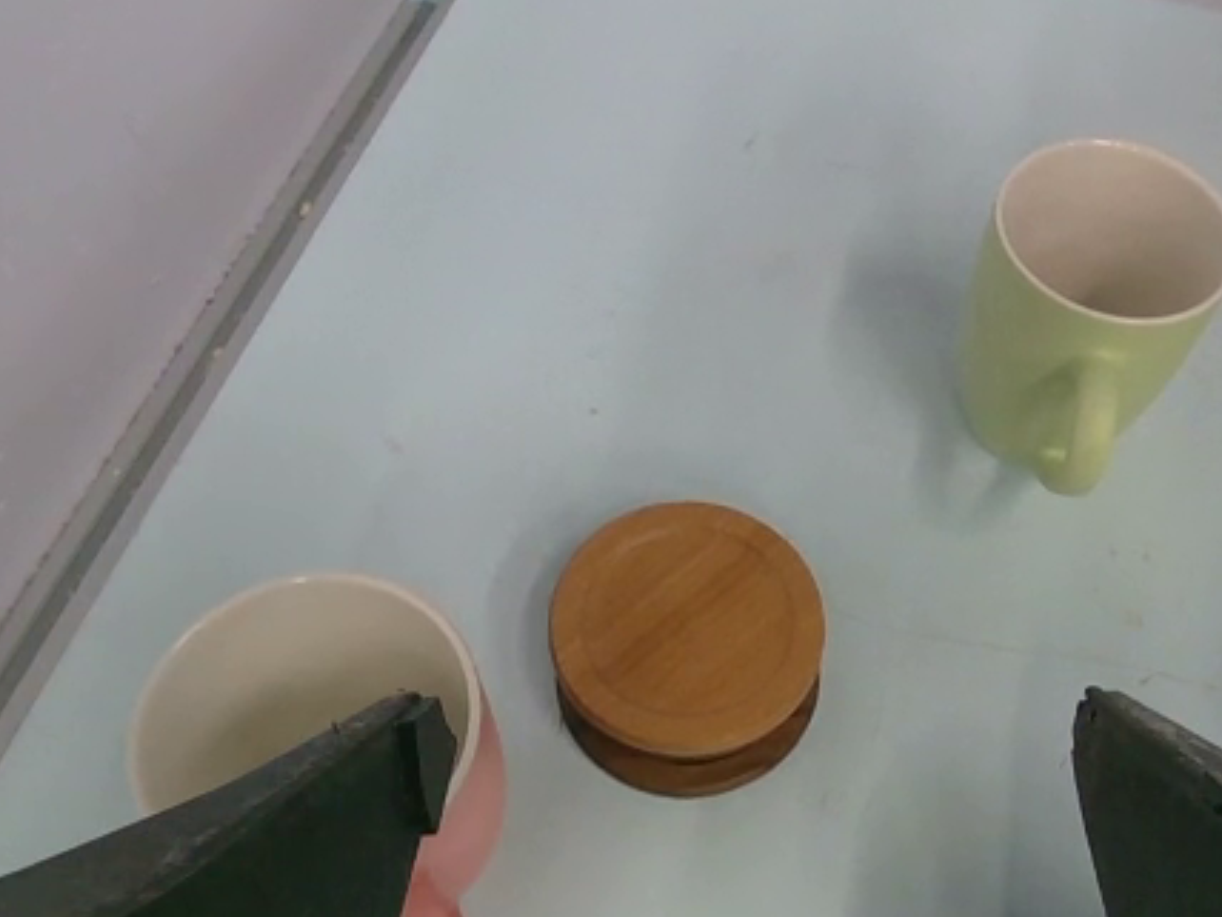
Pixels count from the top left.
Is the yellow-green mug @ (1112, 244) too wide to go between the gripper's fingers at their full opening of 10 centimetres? no
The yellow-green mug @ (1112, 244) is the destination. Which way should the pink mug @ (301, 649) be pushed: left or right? right
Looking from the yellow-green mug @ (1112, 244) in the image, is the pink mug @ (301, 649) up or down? down
